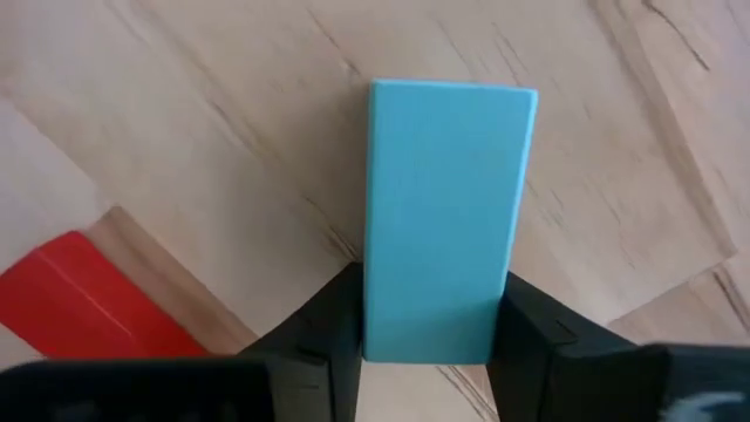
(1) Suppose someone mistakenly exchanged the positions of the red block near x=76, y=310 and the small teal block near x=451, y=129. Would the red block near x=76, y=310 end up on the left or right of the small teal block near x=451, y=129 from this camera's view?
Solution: right
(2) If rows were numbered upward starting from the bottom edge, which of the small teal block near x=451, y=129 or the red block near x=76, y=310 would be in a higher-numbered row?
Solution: the small teal block
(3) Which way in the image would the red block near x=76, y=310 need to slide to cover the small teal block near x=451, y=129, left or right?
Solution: right
